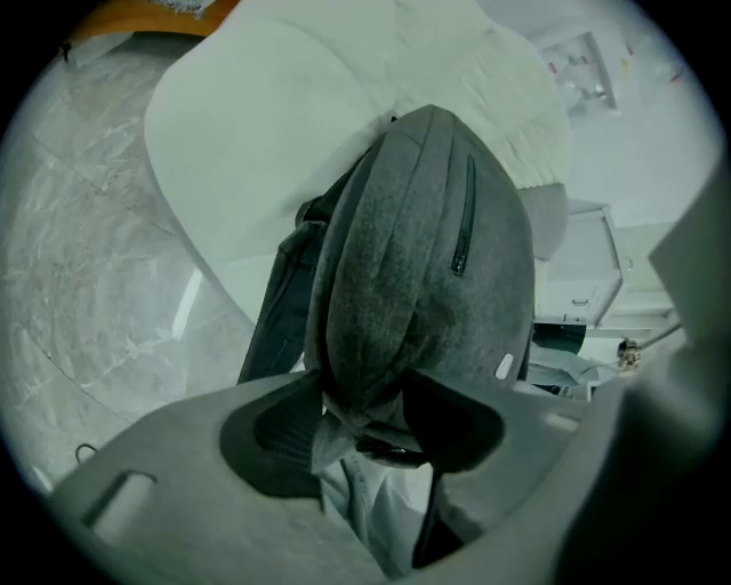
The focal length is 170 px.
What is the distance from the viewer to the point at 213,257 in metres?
0.121

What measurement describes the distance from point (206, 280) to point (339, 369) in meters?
0.158

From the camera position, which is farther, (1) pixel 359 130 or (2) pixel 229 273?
(2) pixel 229 273

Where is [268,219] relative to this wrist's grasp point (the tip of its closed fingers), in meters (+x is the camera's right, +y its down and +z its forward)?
(-0.083, -0.106, 0.009)

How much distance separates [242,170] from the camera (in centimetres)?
9.0

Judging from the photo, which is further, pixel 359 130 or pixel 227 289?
pixel 227 289

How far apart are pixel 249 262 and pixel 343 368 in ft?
0.404

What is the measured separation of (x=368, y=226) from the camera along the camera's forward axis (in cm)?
8.3

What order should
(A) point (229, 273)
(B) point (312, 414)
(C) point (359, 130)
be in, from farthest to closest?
1. (A) point (229, 273)
2. (C) point (359, 130)
3. (B) point (312, 414)

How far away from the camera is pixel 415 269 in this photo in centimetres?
8.9

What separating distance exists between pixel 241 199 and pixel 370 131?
0.119m

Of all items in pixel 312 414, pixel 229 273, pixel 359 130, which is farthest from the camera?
pixel 229 273

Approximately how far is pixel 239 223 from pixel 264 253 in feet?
0.106

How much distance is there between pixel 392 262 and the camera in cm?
8.6

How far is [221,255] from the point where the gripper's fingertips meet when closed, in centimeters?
15.7

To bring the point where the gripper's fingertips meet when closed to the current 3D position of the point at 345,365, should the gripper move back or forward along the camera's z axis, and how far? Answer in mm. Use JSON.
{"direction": "back", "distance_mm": 24}

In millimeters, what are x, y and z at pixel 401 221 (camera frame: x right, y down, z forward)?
(19, -37, 89)

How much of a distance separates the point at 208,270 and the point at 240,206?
73 millimetres

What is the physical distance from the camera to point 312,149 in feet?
0.343

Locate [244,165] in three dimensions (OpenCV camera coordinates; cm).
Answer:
(-8.3, -8.5, 8.9)

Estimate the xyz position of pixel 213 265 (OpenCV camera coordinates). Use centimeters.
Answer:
(-13.9, -2.0, 12.5)

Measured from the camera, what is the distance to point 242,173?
0.091 m

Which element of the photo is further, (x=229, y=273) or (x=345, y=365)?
(x=229, y=273)

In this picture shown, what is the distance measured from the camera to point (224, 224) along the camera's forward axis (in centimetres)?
10.8

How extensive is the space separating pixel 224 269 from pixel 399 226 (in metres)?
0.153

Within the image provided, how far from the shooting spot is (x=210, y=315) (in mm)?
150
